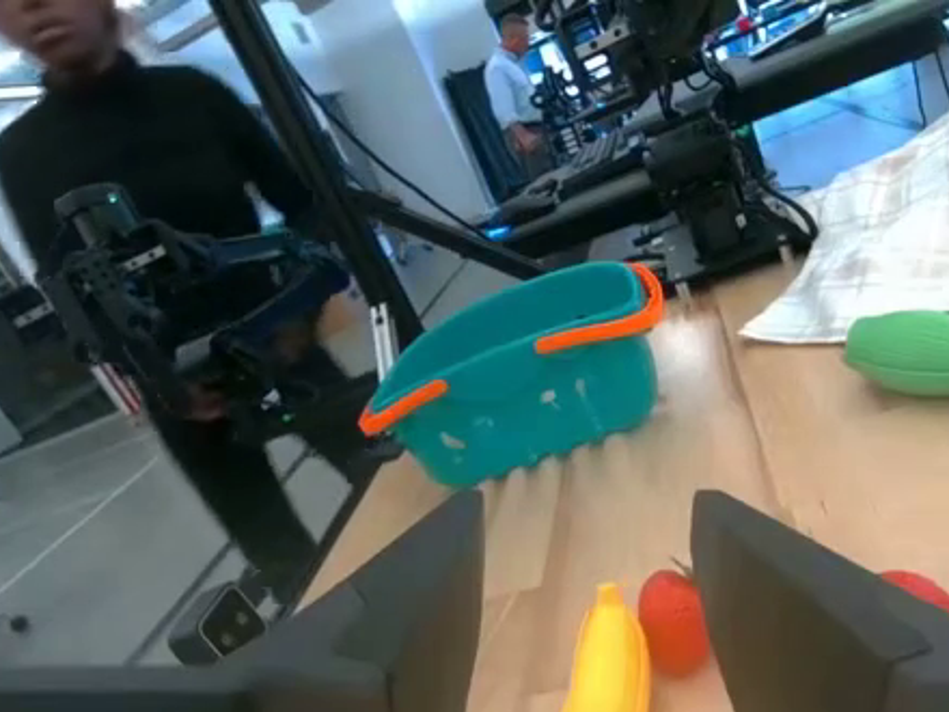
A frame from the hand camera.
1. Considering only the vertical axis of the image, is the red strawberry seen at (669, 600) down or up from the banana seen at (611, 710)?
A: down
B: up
B
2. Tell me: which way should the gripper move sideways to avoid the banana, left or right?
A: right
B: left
B
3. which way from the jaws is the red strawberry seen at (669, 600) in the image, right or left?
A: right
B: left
A
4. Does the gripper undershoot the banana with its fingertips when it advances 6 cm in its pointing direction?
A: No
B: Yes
B
